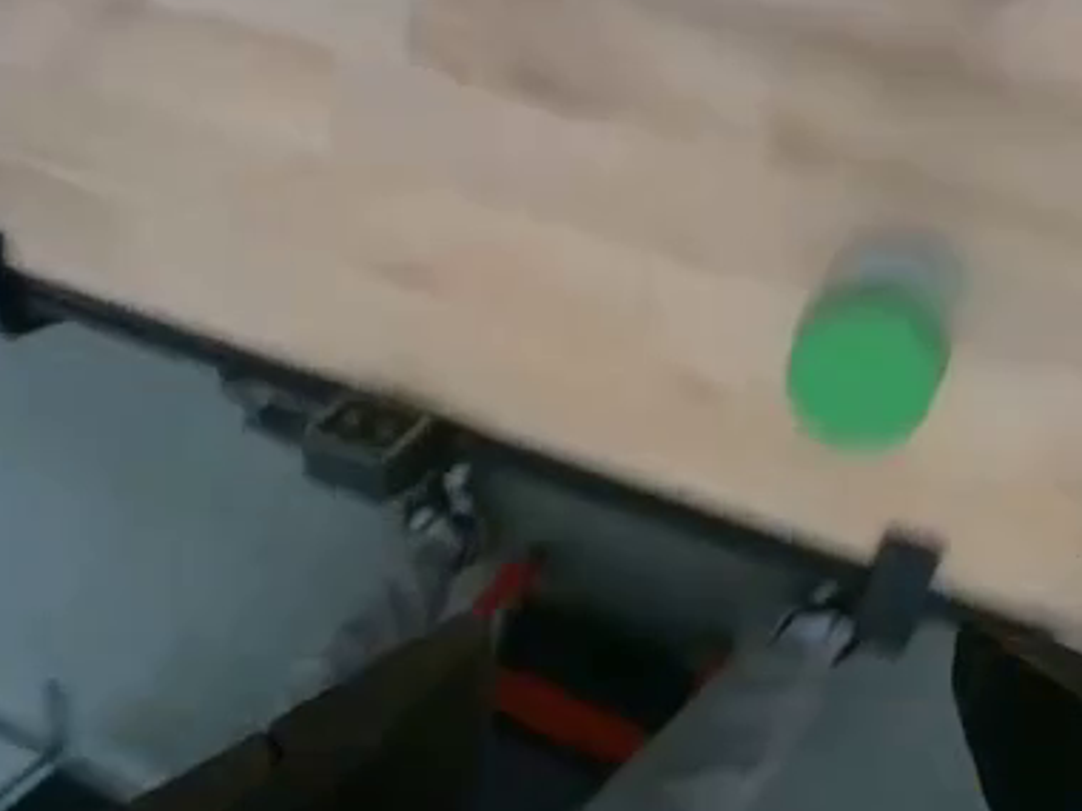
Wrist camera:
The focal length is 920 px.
How wide should I open the fingers to get around the green cap at (x=867, y=365)?
1.8 in

The green cap at (x=867, y=365) is how far from the camera?
10.6 in

